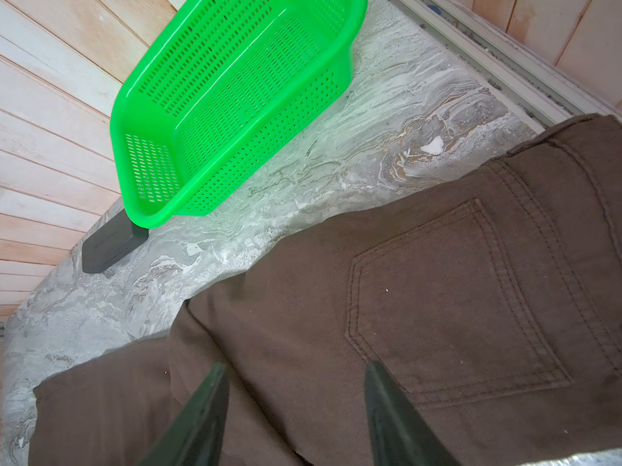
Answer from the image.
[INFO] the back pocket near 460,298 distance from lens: 20.4 cm
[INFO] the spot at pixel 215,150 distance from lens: 41.7 cm
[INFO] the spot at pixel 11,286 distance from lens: 59.9 cm
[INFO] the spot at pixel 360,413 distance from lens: 20.5 cm
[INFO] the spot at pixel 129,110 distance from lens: 40.5 cm
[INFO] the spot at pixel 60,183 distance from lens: 47.3 cm
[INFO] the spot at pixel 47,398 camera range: 49.9 cm
